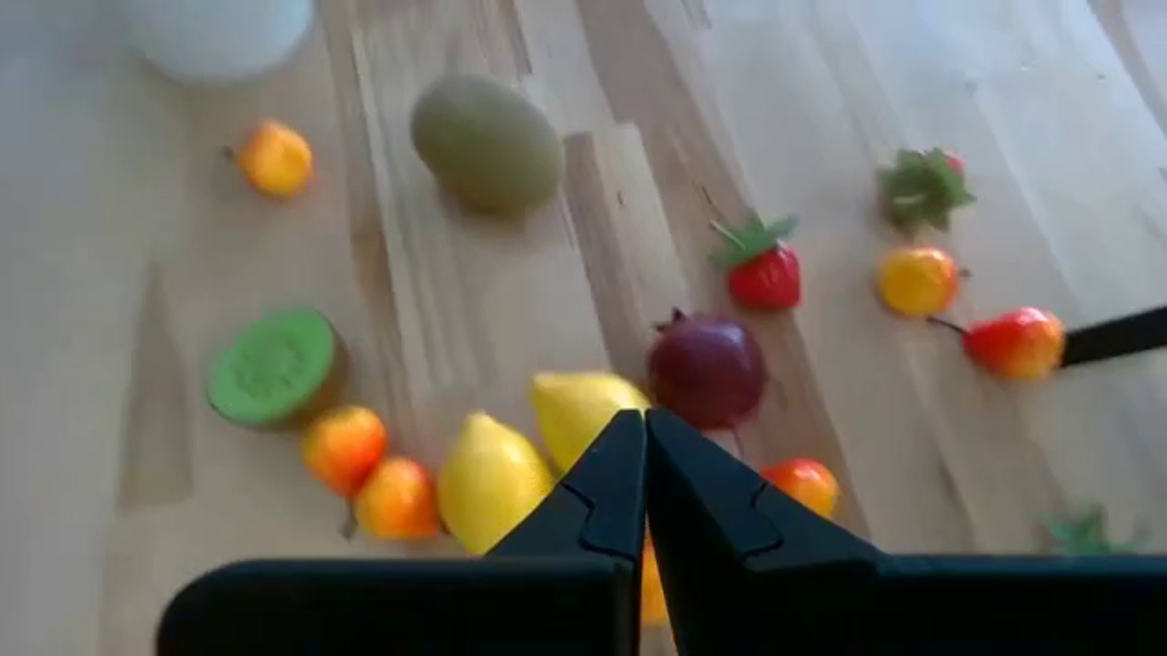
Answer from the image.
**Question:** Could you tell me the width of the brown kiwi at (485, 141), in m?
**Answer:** About 0.068 m.

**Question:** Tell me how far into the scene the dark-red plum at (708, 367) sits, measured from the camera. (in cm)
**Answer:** About 22.4 cm.

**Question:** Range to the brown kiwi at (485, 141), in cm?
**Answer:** About 24.7 cm.

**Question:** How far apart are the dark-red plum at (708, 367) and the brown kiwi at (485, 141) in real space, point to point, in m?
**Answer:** About 0.130 m.

